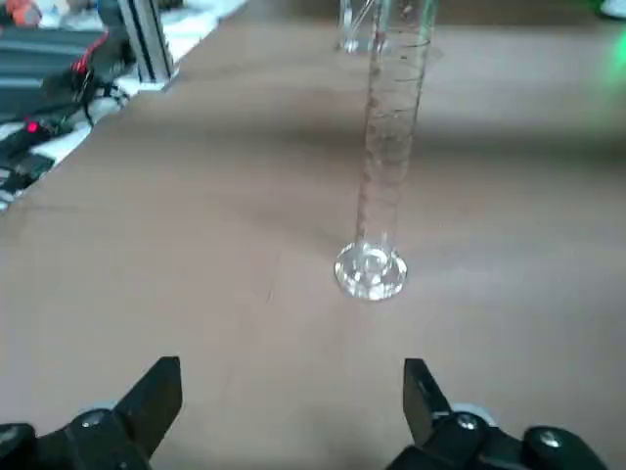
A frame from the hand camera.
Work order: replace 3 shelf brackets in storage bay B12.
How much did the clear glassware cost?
Can't tell from the photo.

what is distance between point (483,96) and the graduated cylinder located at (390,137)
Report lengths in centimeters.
46.1 cm

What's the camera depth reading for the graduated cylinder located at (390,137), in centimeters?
22.6 cm

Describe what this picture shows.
A clear graduated cylinder stands on a light brown tabletop in front of two black gripper fingers, with some electronic equipment at the upper left.

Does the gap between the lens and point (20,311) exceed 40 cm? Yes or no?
no

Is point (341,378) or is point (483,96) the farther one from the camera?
point (483,96)

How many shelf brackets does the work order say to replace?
The work order says to replace 3 shelf brackets.

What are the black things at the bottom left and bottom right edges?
The gripper's fingers.

